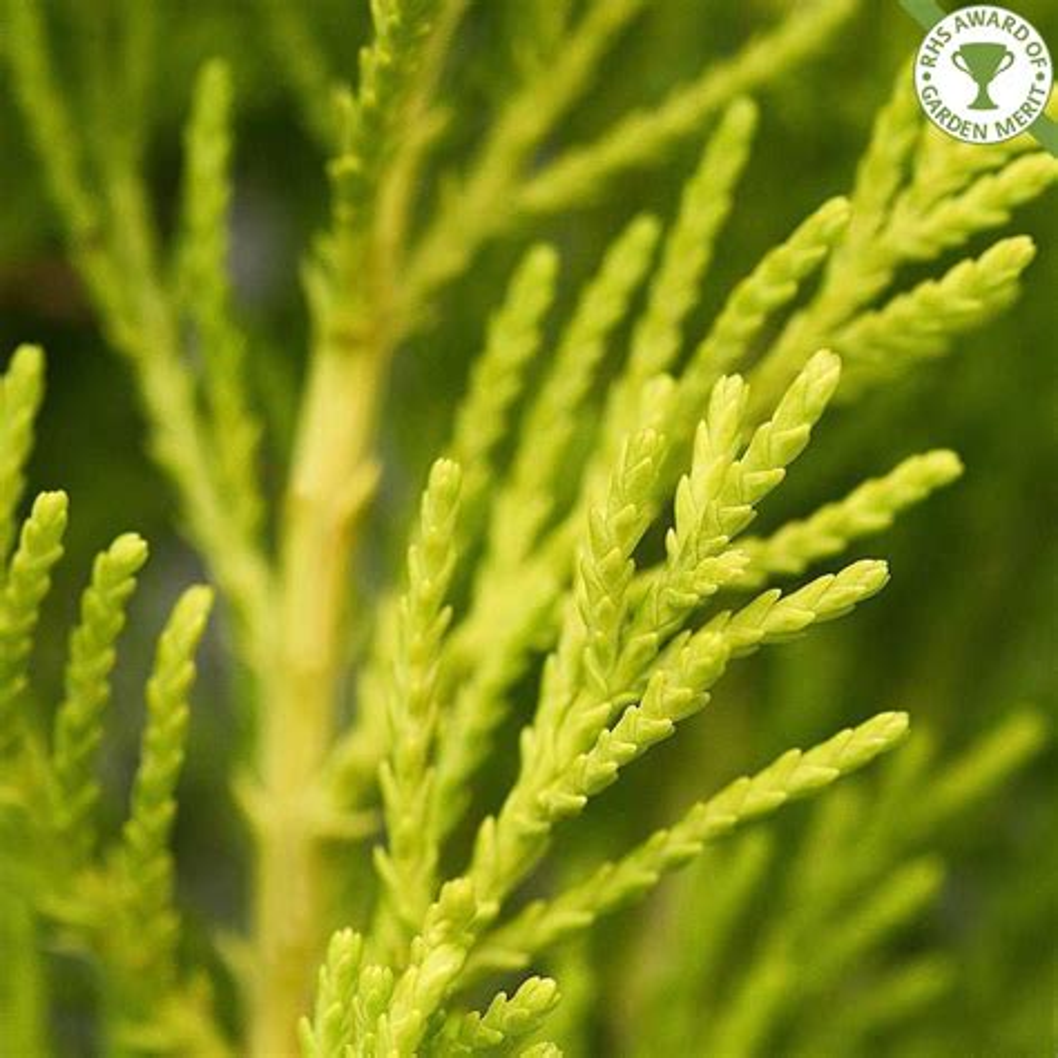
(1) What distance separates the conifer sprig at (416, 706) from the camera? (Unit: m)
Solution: ~0.095 metres
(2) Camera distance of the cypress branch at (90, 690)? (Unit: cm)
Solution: ~9.9 centimetres
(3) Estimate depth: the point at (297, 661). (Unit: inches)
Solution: ~4.5 inches
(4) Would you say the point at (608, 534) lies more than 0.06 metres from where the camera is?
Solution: yep
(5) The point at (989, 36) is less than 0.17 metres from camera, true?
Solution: yep
